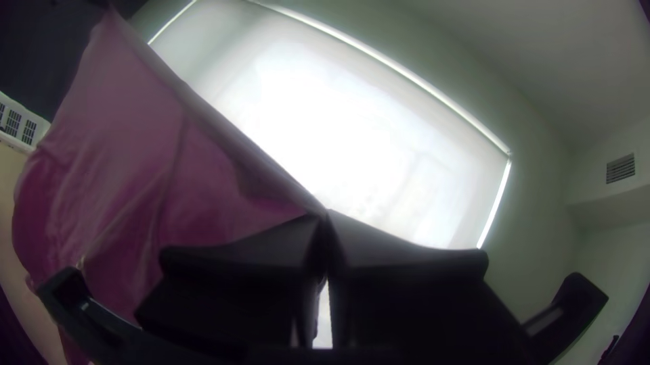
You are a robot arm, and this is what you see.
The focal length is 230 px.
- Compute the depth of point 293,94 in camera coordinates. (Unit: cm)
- 26.9 centimetres, roughly.
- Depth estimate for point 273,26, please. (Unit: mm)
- Roughly 297 millimetres.
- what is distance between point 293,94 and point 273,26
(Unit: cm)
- My estimate is 12.6 centimetres.
